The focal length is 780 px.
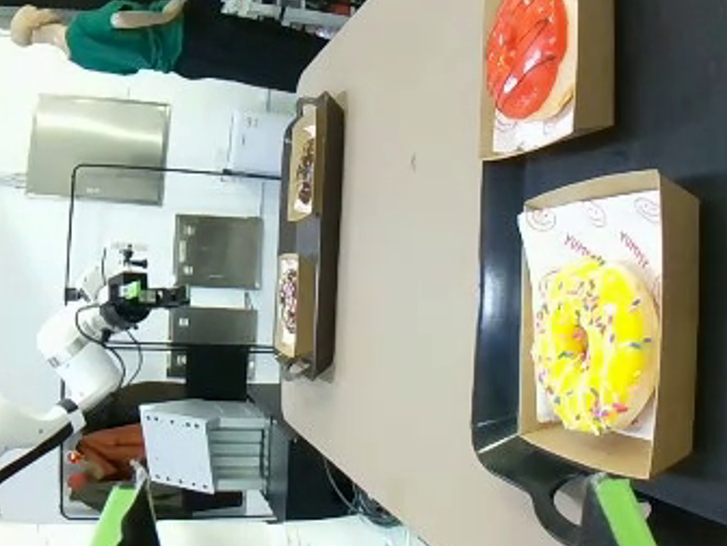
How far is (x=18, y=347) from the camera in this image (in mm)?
4373

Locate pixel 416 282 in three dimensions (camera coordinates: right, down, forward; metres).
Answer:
(0.051, 0.009, 0.750)

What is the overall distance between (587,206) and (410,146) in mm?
396

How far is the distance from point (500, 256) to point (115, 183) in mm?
4407

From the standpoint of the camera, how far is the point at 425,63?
757 millimetres

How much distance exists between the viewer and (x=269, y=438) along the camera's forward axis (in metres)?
2.158

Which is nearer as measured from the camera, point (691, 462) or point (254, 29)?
point (691, 462)

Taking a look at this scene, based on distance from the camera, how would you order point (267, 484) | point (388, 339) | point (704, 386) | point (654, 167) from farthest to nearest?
1. point (267, 484)
2. point (388, 339)
3. point (654, 167)
4. point (704, 386)

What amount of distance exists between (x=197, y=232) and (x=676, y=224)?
4.560m

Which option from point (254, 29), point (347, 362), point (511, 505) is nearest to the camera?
point (511, 505)

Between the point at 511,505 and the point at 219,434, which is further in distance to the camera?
the point at 219,434

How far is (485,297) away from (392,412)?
0.925ft

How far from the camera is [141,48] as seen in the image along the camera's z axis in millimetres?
2889

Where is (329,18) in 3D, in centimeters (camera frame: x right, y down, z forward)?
(-14.2, -109.2, 325.3)

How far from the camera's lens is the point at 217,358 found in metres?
2.782

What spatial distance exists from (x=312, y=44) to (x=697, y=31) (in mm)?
2934

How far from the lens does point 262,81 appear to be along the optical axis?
3183 millimetres

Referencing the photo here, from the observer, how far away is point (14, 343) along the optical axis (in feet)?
14.335

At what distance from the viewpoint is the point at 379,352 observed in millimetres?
841

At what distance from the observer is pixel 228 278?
480.3 cm

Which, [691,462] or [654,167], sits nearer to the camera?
[691,462]

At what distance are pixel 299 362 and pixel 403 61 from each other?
460 millimetres

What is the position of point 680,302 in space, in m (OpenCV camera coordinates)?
(0.152, 0.014, 0.355)
